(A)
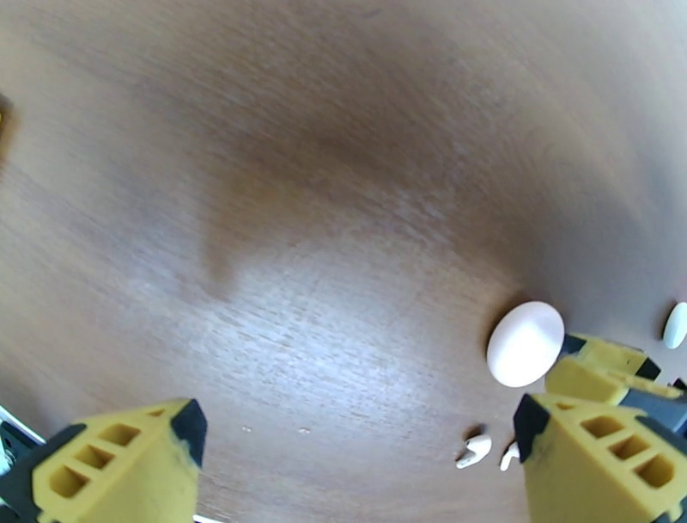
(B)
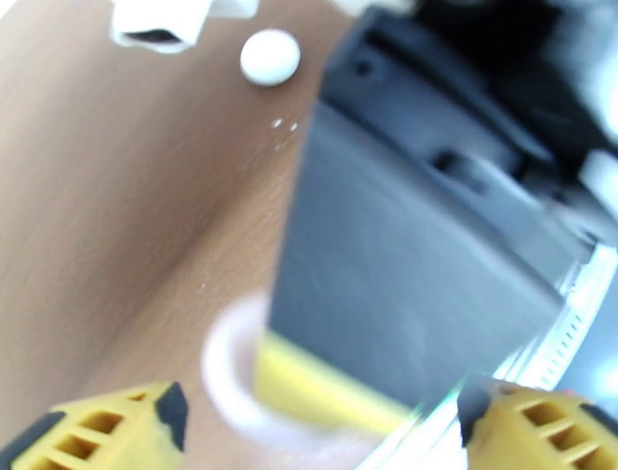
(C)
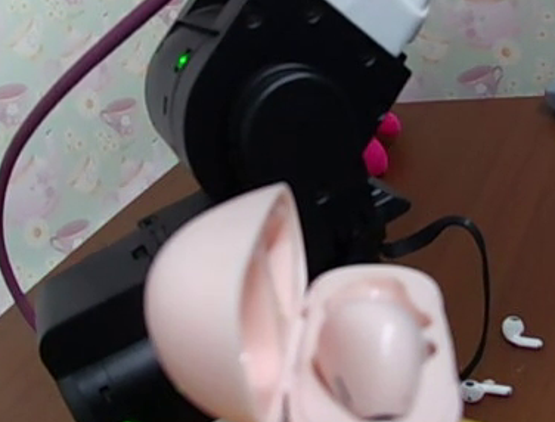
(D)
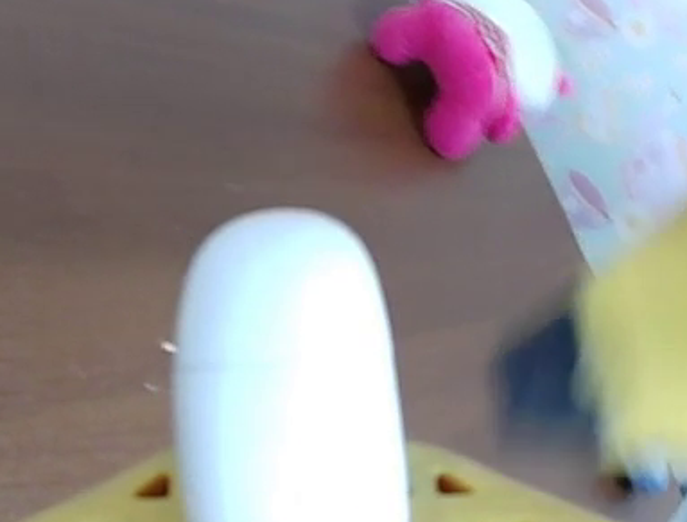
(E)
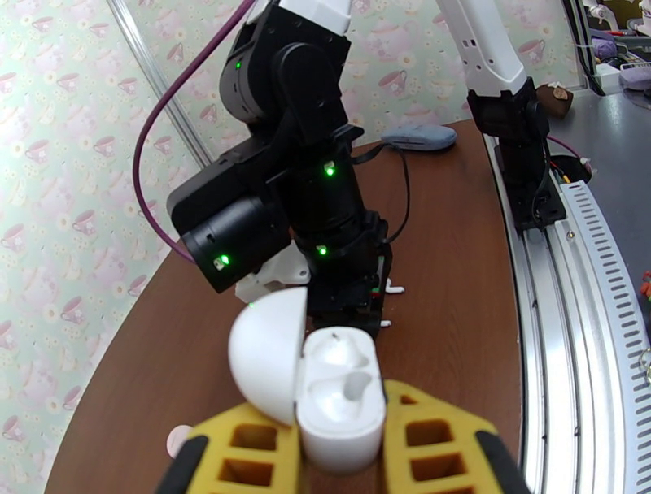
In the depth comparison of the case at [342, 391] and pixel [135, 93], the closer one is the case at [342, 391].
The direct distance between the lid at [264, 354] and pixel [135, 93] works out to 96.7 cm.
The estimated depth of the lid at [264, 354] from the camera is 7.4 cm.
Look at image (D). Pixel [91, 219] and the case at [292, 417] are 25.4 cm apart.
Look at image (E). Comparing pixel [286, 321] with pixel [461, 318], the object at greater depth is pixel [461, 318].
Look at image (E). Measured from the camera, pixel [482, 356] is 26.6 cm away.
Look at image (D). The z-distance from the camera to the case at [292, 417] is 6.3 cm.
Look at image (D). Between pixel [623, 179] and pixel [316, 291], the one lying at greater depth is pixel [623, 179].
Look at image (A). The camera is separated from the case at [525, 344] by 16.7 cm.
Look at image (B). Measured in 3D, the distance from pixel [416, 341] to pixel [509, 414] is 3.7 cm.
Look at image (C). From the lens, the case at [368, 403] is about 6.4 cm away.
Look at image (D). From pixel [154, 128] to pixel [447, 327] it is 21.0 cm.
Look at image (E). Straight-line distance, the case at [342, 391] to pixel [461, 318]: 27.0 cm.
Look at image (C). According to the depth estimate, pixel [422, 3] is 18.3 cm from the camera.
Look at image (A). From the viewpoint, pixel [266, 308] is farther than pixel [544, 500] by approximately 8.7 cm.
